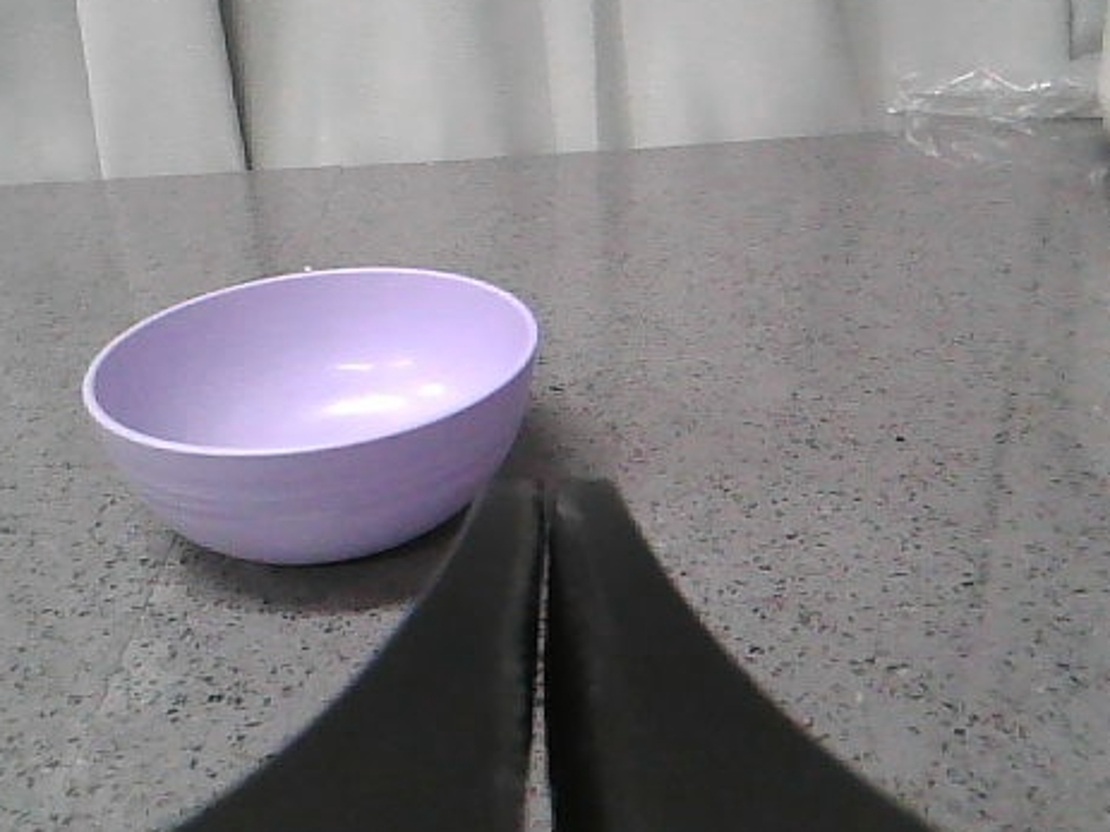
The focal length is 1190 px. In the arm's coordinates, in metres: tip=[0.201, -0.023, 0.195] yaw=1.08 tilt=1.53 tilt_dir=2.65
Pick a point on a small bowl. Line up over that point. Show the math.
Small bowl: pixel (303, 418)
Where the gripper would land: below the picture
Error right in the picture: about -0.082 m
Error up in the picture: about 0.253 m
Picture right, in the arm's axes = (cos(yaw), sin(yaw)) = (cos(1.08), sin(1.08)) = (0.471, 0.882)
Picture up, in the arm's axes = (-sin(yaw), cos(yaw)) = (-0.882, 0.471)
Move = error right * picture right + error up * picture up = -0.082 * (0.471, 0.882) + 0.253 * (-0.882, 0.471) = (-0.262, 0.047) m
Goal = tip + move = (0.201, -0.023) + (-0.262, 0.047) = (-0.061, 0.024) m
Length of the move = sqrt((-0.262)^2 + 0.047^2) = 0.266 m
Lined up to begin with (within 0.02 m)? 0.266 >= 0.02, so no
